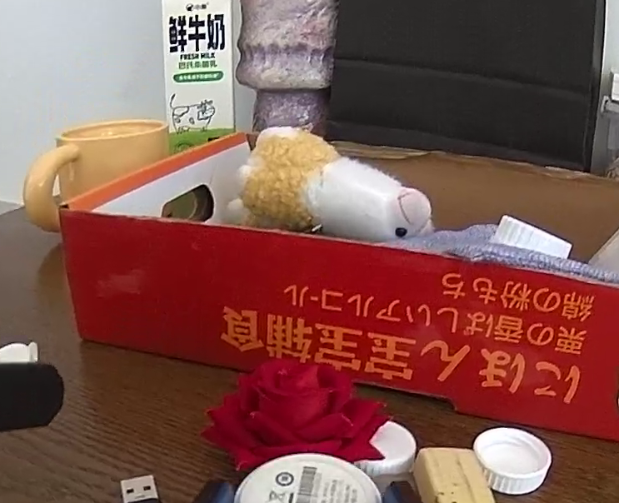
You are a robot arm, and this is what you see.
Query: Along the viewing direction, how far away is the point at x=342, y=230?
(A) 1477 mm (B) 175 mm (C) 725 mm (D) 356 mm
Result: D
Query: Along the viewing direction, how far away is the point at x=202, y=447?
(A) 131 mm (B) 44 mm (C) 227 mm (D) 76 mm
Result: C
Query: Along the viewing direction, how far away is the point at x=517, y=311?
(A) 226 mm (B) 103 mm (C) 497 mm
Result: A
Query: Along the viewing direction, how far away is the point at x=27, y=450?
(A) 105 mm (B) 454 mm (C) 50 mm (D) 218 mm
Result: D
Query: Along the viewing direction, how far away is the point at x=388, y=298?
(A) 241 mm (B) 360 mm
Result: A
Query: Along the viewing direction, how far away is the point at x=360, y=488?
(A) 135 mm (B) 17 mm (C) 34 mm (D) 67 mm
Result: A
